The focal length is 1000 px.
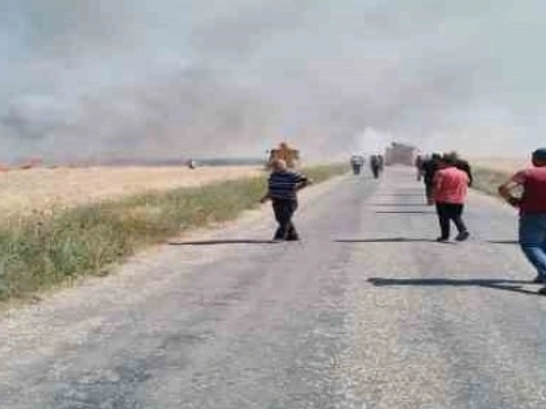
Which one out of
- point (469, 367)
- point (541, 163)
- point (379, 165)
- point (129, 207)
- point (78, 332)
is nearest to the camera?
point (469, 367)

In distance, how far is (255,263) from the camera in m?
14.9

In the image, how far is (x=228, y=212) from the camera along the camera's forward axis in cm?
2845

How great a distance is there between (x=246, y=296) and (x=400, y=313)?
6.99 ft

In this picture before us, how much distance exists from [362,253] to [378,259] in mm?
1079

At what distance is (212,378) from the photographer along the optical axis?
7.07m

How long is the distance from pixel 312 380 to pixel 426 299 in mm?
4148

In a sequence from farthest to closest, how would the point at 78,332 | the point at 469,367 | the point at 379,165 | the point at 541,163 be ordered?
the point at 379,165 > the point at 541,163 > the point at 78,332 > the point at 469,367

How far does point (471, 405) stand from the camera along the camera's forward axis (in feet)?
20.2

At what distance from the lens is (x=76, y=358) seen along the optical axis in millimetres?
7921

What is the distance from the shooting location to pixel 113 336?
8.92 meters

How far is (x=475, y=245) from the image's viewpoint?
17.7m

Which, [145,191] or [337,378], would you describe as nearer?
[337,378]

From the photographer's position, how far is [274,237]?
64.1 ft

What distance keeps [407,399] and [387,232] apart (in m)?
14.6

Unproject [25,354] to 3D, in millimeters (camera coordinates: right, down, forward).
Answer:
(-1965, 1194, 8174)

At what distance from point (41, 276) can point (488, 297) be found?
5.76 metres

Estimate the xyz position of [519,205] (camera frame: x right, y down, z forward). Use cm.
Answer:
(295, 2, 1186)

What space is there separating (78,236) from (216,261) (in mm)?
2485

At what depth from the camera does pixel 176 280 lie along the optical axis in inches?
514

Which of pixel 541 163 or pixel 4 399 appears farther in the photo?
pixel 541 163

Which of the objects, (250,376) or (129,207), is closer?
(250,376)

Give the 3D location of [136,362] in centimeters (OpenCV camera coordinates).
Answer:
(-103, 119, 770)
